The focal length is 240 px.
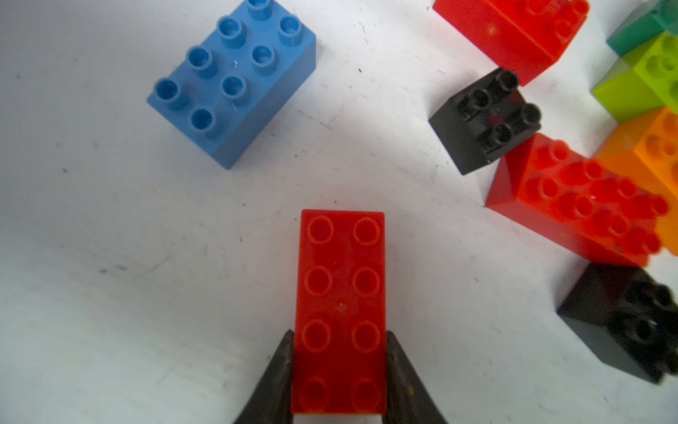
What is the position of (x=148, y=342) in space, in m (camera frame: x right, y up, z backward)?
(-0.075, -0.051, -0.095)

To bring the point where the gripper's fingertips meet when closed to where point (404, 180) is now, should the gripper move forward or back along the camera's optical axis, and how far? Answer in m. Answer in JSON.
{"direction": "forward", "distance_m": 0.019}

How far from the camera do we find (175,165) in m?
0.10

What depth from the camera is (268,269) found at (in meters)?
0.10

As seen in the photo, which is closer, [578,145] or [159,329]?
[159,329]

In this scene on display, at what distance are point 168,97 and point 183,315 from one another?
8.0 centimetres

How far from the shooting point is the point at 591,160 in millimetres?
99

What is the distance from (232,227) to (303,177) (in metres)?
0.04

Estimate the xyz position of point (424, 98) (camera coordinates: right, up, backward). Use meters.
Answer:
(0.044, 0.051, -0.120)

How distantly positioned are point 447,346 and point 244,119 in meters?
0.12

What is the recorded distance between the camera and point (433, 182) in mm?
115

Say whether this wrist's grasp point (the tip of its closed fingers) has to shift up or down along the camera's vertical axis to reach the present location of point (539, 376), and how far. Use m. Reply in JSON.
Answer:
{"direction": "down", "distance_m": 0.022}

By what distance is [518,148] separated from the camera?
10.9 centimetres

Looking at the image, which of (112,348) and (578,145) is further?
(578,145)

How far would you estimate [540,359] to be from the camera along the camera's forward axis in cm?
10.9

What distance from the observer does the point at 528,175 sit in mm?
99

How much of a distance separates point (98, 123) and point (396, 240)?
0.459 feet

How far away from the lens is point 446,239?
11.2 centimetres

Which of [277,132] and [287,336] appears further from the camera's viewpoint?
[277,132]

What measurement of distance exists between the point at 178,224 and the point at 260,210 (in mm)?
34

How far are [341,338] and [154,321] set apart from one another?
77mm

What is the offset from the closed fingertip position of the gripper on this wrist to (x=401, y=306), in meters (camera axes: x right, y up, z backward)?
(0.028, 0.009, -0.011)

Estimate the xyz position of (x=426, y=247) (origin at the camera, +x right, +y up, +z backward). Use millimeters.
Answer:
(41, -17, -111)

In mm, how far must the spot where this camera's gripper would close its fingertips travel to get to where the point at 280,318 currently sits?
26

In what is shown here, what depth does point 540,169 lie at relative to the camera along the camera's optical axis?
3.95 inches
